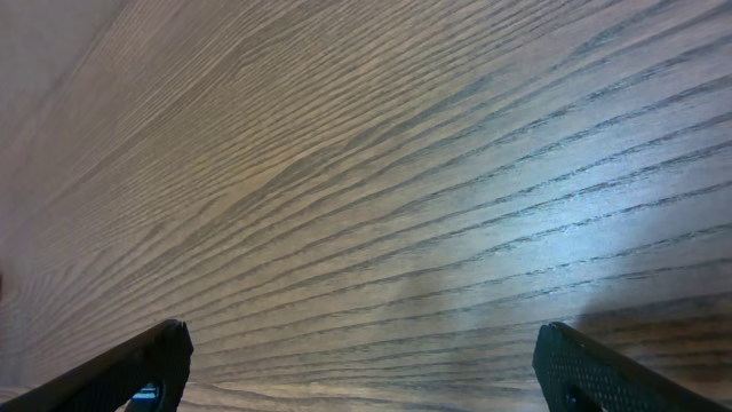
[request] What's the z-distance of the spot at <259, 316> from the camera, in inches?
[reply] 8.6
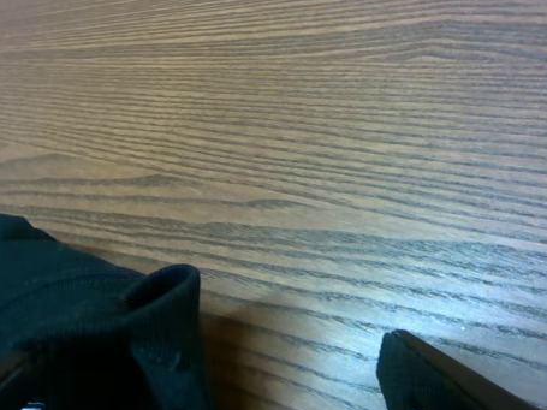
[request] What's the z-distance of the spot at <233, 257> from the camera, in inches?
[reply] 7.1
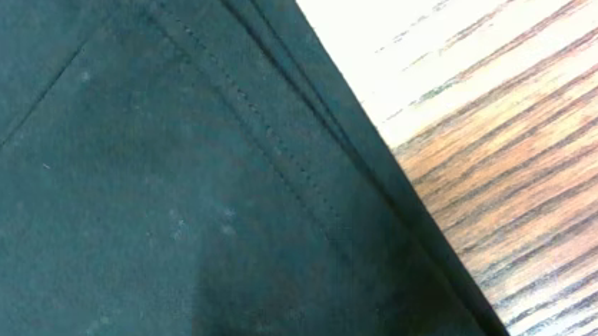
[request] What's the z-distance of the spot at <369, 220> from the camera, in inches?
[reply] 5.3
